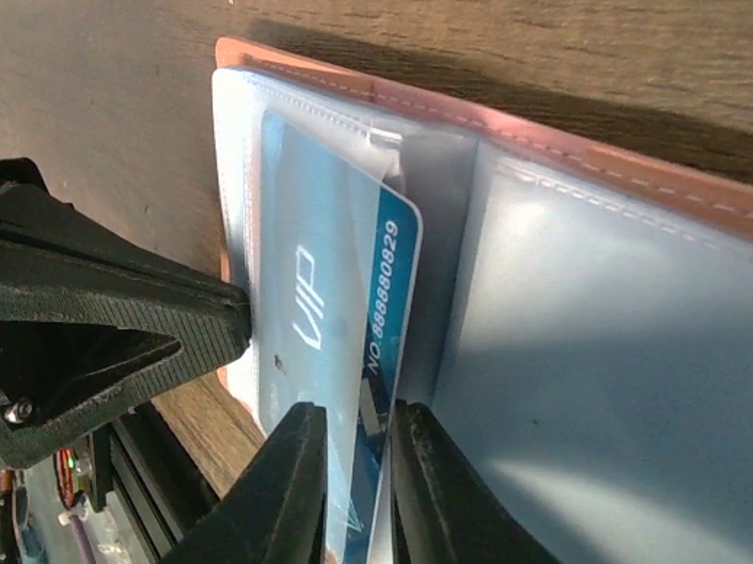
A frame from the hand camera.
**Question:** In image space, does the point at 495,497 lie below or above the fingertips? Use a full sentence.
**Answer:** In the 2D image, the point at 495,497 is below the fingertips.

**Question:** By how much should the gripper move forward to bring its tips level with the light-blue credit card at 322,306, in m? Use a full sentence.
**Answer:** Along the tool axis, the light-blue credit card at 322,306 sits beyond the tool tip by 0.018 m.

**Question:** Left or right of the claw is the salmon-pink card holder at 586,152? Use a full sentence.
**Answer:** To bring the tool in line with the salmon-pink card holder at 586,152, nudge it right.

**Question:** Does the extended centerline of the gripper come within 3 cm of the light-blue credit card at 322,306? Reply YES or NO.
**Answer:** YES.

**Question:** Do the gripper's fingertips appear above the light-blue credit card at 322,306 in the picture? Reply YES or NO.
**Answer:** NO.

